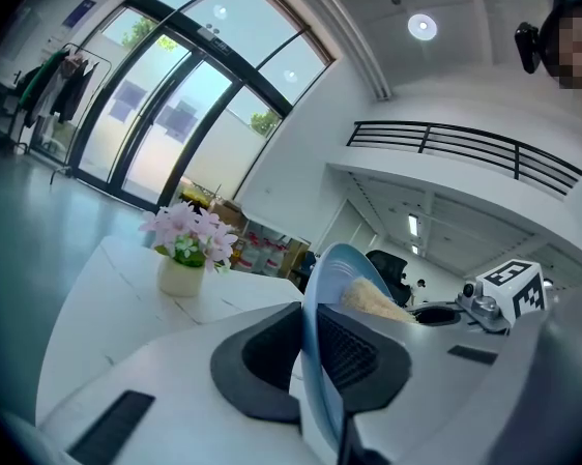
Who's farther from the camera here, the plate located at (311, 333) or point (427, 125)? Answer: Point (427, 125).
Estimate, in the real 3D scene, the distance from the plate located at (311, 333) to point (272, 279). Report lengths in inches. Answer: Somewhere around 23.7 in.
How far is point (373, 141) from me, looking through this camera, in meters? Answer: I'd estimate 2.580 m.
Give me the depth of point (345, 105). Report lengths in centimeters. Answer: Roughly 264.7 cm.
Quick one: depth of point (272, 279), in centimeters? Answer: Approximately 67.5 cm.
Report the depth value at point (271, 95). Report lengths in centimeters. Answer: It's about 212.8 cm away.
